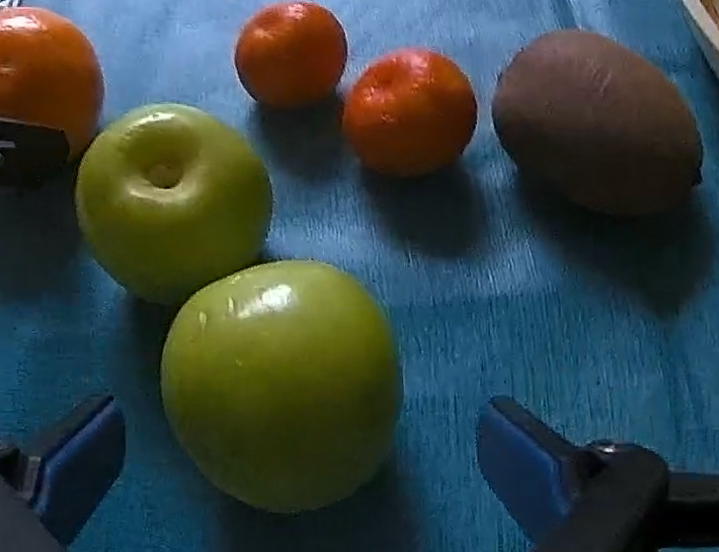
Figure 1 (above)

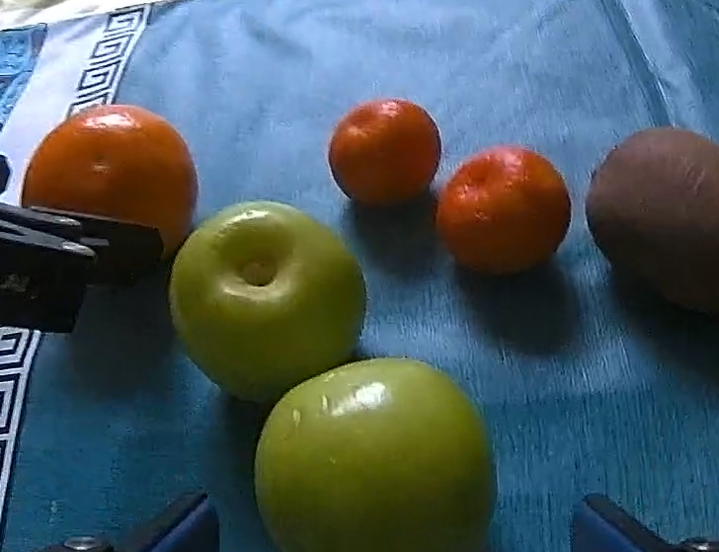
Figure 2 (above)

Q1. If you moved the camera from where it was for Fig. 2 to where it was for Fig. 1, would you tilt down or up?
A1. down

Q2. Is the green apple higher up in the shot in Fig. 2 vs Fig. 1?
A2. no

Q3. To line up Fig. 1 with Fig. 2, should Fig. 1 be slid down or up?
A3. down

